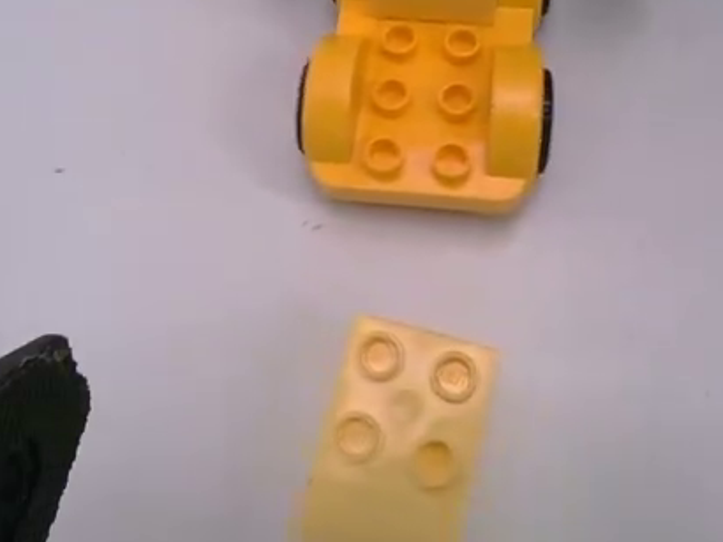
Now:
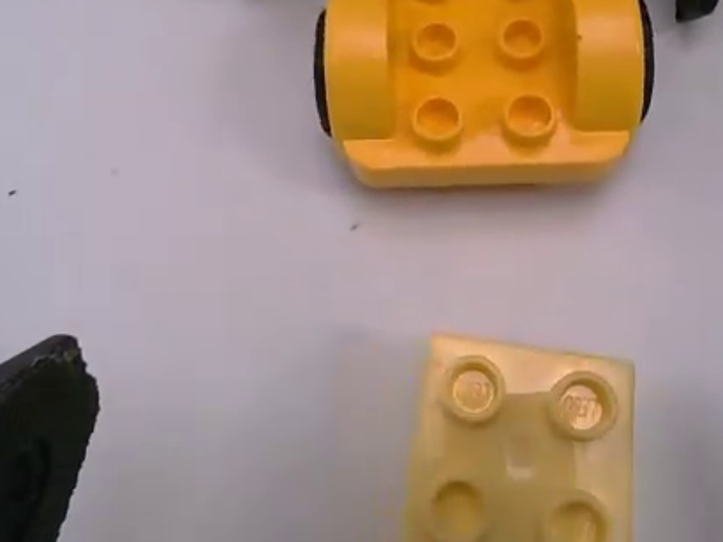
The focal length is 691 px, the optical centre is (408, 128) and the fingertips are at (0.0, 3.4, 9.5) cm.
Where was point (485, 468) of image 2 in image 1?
[380, 414]
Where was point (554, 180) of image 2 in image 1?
[469, 209]
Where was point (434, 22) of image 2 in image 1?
[392, 78]
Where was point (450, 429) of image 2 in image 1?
[358, 384]
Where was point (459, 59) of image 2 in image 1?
[407, 109]
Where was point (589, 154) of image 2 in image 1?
[495, 194]
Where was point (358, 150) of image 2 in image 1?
[322, 170]
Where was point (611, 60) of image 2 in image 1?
[515, 126]
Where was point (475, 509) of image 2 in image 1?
[368, 444]
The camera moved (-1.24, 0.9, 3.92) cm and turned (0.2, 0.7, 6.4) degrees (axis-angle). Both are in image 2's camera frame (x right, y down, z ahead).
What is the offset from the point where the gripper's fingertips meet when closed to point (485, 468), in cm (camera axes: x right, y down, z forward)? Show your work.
Match in image 1: (380, 414)
Lens distortion: small
Corrected for the turn = (380, 414) rotated by (-0.2, -0.7, -6.4) degrees = (404, 419)
Parallax in x = 404 - 485 = -81 px
Pixels from centre = 404 - 408 = -4 px
Depth = (focal length · move right - pixels from centre · move ahead) / parallax = (691 · (-1.24) - (-4) · 3.92) / (-81) = (-856.84 - (-15.68)) / (-81) = -841.16 / (-81) = 10.4 cm
Right of the camera = (x - centre x) · depth / focal length = (485 - 408) · 10.4 / 691 = 1.2 cm
Down from the camera = (y - centre y) · depth / focal length = (468 - 128) · 10.4 / 691 = 5.1 cm
From the fingertips = (right, down, depth) - fingertips = (1.2, 5.1, 10.4) - (0.0, 3.4, 9.5) = (1.2, 1.7, 0.9) cm
Between the fingers? no
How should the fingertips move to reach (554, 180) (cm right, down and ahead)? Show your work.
Match in image 1: (469, 209)
Lens distortion: small
Corrected for the turn = (469, 209) rotated by (-0.2, -0.7, -6.4) degrees = (469, 205)
Parallax in x = 469 - 554 = -85 px
Pixels from centre = 469 - 408 = 61 px
Depth = (focal length · move right - pixels from centre · move ahead) / parallax = (691 · (-1.24) - 61 · 3.92) / (-85) = (-856.84 - 239.12) / (-85) = -1095.96 / (-85) = 12.9 cm
Right of the camera = (x - centre x) · depth / focal length = (554 - 408) · 12.9 / 691 = 2.7 cm
Down from the camera = (y - centre y) · depth / focal length = (180 - 128) · 12.9 / 691 = 1.0 cm
From the fingertips = (right, down, depth) - fingertips = (2.7, 1.0, 12.9) - (0.0, 3.4, 9.5) = (2.7, -2.4, 3.4) cm
Between the fingers? no
